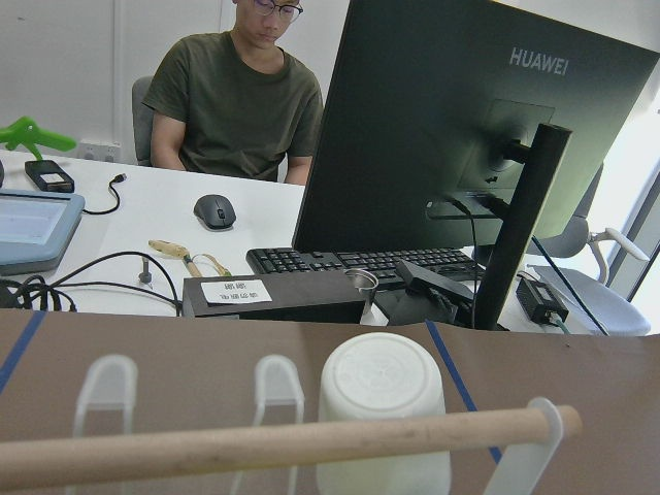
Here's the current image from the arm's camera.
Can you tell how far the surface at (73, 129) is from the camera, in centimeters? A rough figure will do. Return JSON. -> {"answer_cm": 213}
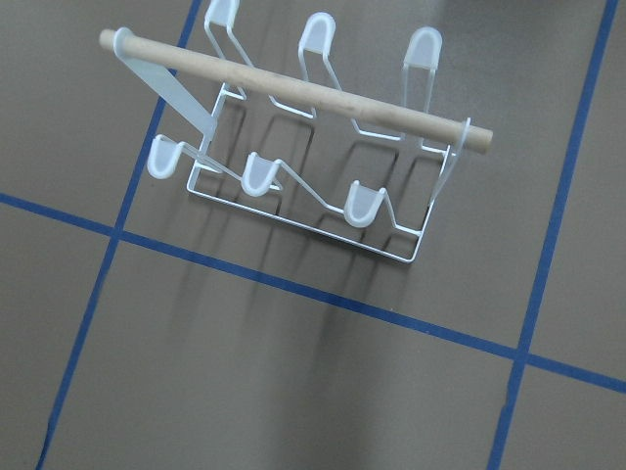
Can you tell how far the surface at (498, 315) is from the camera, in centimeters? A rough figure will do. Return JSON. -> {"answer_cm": 40}
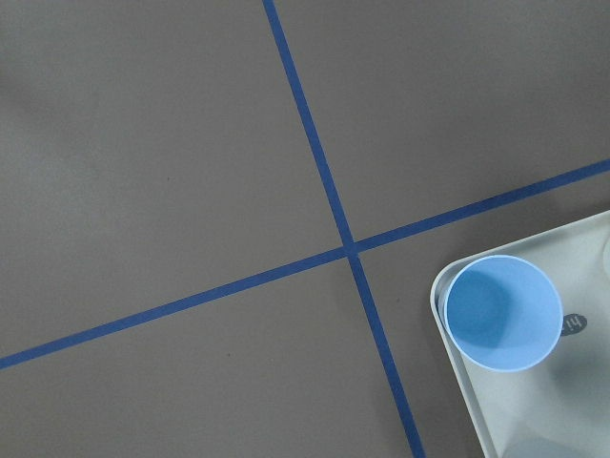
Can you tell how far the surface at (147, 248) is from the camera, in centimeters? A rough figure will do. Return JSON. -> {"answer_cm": 42}
